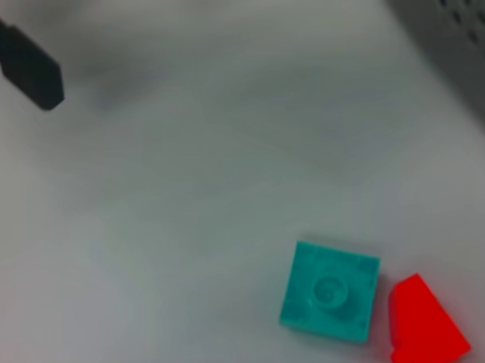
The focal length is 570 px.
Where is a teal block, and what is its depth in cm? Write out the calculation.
Location: (330, 297)
Endpoints: (288, 283), (373, 301)
Apparent span = sqrt((373 - 288)^2 + (301 - 283)^2) = 87 px
Physical span: about 3.2 cm
Depth = focal length * physical span / apparent span = 570 * 3.2 / 87 = 21.0 cm
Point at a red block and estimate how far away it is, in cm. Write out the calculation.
Location: (427, 341)
Endpoints: (393, 346), (443, 309)
Apparent span = sqrt((443 - 393)^2 + (346 - 309)^2) = 62 px
Physical span: about 2.2 cm
Depth = focal length * physical span / apparent span = 570 * 2.2 / 62 = 20.2 cm
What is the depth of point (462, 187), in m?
0.235
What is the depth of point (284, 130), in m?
0.251
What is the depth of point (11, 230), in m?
0.243
